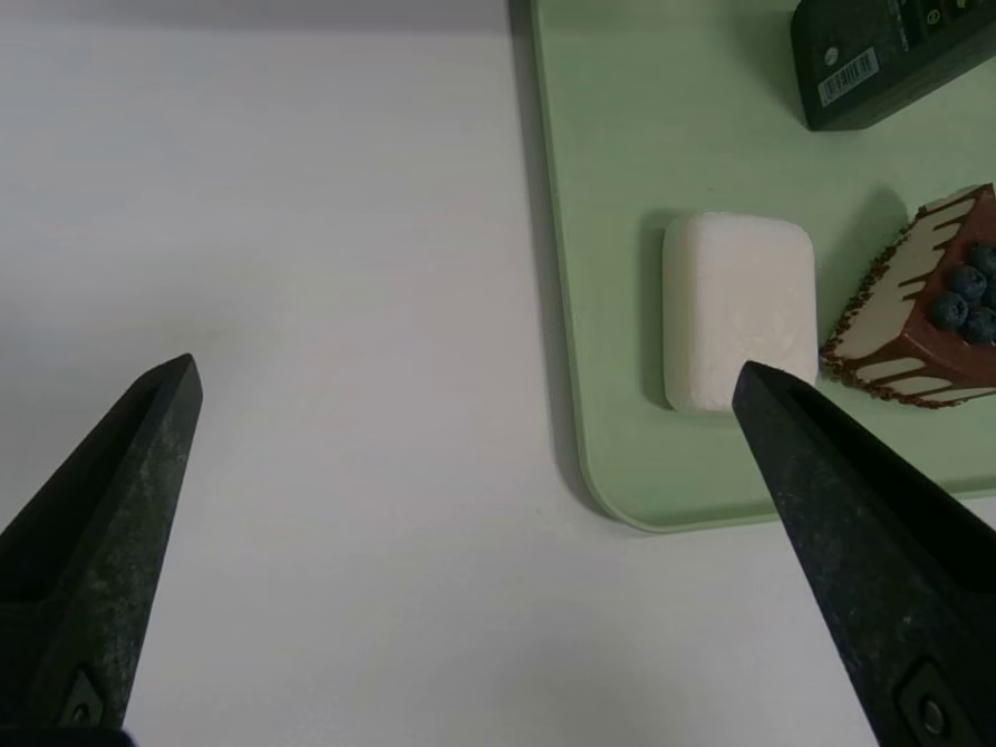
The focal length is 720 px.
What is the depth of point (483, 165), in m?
0.311
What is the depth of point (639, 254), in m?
0.317
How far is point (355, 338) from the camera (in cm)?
29.1
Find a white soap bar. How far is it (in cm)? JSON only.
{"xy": [741, 310], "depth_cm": 29.3}
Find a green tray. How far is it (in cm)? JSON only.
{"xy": [676, 135], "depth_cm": 32.9}
